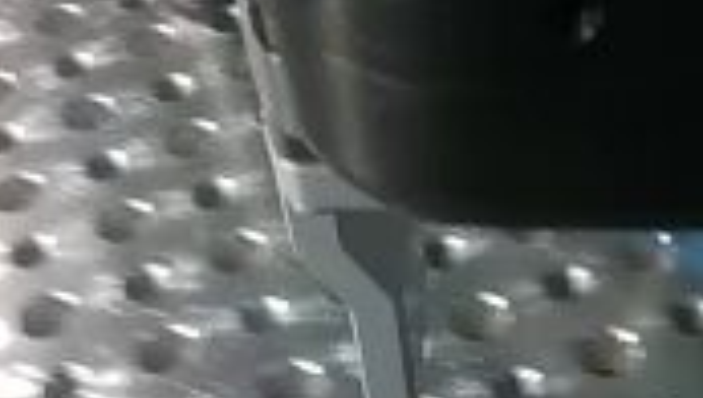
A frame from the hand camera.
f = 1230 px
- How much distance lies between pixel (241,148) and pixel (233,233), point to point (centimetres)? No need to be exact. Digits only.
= 2
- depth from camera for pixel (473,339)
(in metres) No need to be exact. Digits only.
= 0.18
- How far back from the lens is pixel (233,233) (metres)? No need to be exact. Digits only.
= 0.20
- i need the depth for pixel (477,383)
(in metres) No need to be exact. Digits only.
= 0.17
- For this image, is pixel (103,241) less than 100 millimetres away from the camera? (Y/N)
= N
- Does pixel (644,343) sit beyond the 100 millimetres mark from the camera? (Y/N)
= Y
